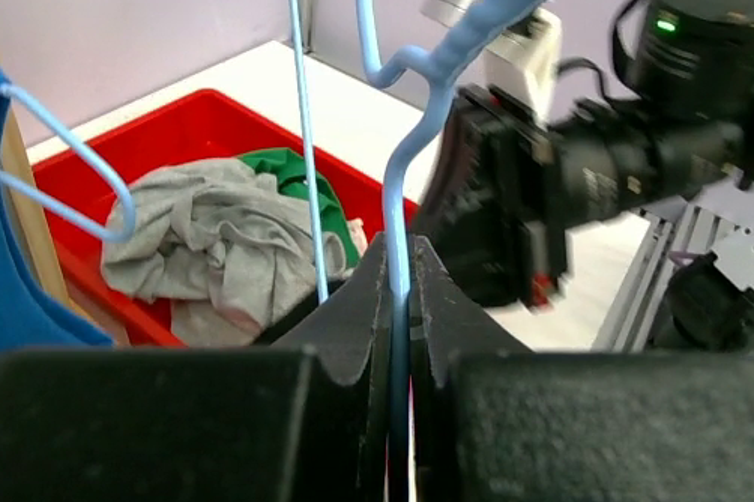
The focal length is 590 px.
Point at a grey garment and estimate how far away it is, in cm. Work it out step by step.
Location: (220, 245)
Endpoints: (174, 300), (269, 174)
Size in pixels = √((269 − 174)² + (300 − 174)²) = 158 px
True size ≈ 15.2 cm
Depth = focal length × true size ÷ size in pixels = 590 × 15.2 ÷ 158 = 56.8 cm
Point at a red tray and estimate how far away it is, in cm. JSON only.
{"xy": [206, 125], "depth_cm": 77.2}
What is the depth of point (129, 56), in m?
0.805
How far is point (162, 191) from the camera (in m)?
0.531
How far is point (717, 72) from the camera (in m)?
0.252
